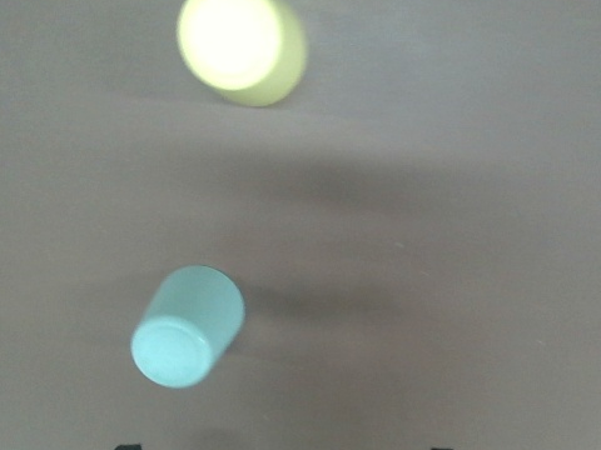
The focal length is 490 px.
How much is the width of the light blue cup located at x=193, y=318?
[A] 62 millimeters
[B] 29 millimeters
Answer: [A]
